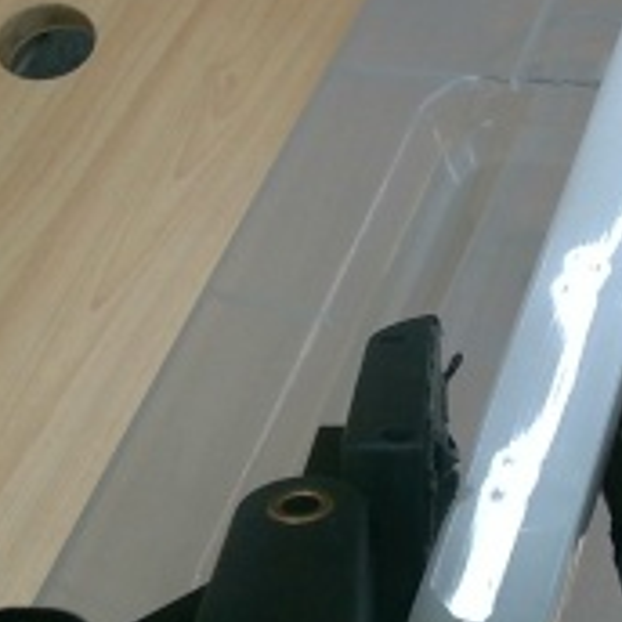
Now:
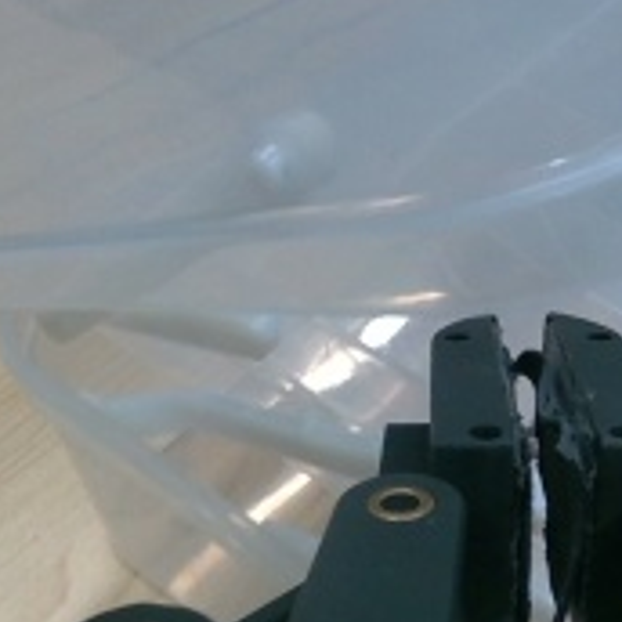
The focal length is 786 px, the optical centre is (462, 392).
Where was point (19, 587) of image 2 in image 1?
out of view
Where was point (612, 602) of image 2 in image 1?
on the gripper
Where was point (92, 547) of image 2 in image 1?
out of view
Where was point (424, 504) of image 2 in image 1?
on the gripper
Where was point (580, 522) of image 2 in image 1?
on the gripper
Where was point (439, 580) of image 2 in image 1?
on the gripper
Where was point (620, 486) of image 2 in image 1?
on the gripper
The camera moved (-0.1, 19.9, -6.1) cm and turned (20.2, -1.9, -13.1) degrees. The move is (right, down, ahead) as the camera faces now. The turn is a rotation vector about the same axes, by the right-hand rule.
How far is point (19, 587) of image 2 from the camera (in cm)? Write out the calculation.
Same point in image 1: out of view, so can't triangulate
Depth by eye ≈ 24.7 cm
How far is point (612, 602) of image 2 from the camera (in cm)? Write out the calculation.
Same point in image 1: it moves with the camera, so can't triangulate
Depth by eye ≈ 8.5 cm
